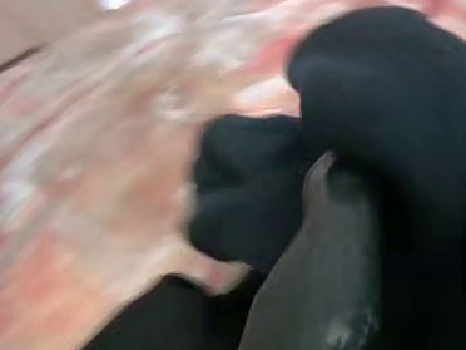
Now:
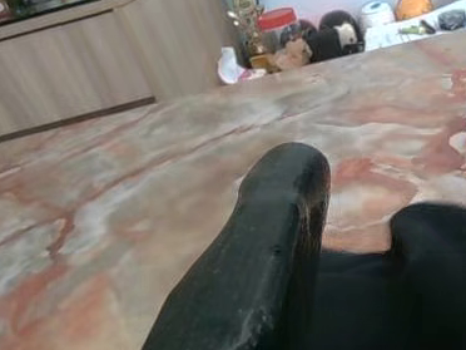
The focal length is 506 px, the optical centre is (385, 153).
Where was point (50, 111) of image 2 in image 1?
out of view
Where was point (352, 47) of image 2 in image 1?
out of view
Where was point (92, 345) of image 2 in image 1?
[58, 299]
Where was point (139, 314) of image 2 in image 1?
[98, 255]
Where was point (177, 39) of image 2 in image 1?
out of view
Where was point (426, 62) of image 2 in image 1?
out of view
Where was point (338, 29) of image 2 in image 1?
out of view
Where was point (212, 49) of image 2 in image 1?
out of view
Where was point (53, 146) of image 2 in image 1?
out of view
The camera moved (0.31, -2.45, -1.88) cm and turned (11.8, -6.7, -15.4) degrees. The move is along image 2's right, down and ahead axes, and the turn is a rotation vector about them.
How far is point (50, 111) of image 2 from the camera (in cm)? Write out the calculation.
Match in image 1: out of view, so can't triangulate
Depth by eye: about 83.6 cm
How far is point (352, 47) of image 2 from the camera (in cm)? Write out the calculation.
Match in image 1: out of view, so can't triangulate
Depth by eye: about 124.1 cm
